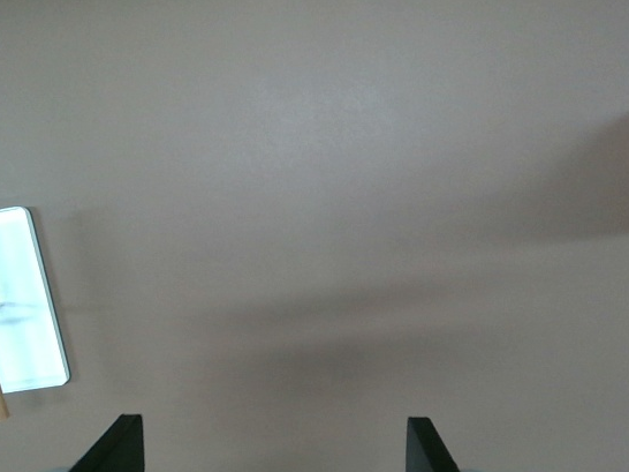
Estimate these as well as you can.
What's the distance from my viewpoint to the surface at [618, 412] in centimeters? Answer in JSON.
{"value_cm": 55.6}
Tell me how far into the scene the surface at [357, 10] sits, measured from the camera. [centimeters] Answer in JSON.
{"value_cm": 52.4}
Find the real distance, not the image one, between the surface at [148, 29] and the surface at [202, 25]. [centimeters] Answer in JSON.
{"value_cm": 6.6}
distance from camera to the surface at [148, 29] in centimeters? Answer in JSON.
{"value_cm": 53.5}
